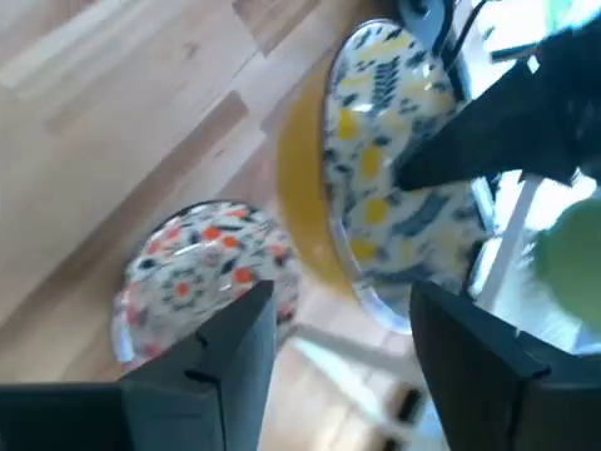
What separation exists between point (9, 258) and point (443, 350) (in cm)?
21.9

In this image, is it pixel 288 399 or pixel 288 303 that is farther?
pixel 288 399

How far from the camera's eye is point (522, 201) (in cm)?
31.2

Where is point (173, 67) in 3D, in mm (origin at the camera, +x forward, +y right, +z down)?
(262, -81, -102)

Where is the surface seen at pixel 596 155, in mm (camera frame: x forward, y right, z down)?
(156, 116, -27)

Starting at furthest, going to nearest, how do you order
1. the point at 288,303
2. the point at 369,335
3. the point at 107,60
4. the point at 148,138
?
the point at 369,335, the point at 288,303, the point at 148,138, the point at 107,60

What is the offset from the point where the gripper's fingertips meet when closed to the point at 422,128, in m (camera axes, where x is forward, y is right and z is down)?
(0.111, 0.054, -0.072)

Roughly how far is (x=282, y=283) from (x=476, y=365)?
0.694 feet

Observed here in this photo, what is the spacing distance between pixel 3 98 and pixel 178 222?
0.10 metres

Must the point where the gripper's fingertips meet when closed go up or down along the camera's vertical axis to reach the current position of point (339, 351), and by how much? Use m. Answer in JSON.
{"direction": "down", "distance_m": 0.078}

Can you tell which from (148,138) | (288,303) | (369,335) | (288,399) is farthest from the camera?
(369,335)

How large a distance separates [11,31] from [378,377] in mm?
435

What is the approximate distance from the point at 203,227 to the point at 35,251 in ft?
0.30

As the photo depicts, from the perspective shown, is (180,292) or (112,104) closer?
(112,104)

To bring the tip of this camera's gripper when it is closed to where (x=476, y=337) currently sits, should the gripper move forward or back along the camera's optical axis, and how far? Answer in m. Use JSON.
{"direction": "back", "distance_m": 0.037}

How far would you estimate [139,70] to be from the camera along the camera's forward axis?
0.25m

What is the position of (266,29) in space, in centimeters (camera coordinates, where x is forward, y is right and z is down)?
(31.0, -2.6, -15.0)

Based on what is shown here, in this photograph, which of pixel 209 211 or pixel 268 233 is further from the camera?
pixel 268 233

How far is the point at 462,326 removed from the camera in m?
0.08

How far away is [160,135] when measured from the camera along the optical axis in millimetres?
260

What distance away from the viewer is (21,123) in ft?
0.68

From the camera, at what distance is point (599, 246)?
10.44 inches

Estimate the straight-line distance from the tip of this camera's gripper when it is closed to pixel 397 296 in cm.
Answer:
8.8

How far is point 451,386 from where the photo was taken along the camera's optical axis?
3.18 inches

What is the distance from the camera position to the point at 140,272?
0.800 feet

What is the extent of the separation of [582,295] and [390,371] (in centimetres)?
14.2

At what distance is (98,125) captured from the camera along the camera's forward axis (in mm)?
234
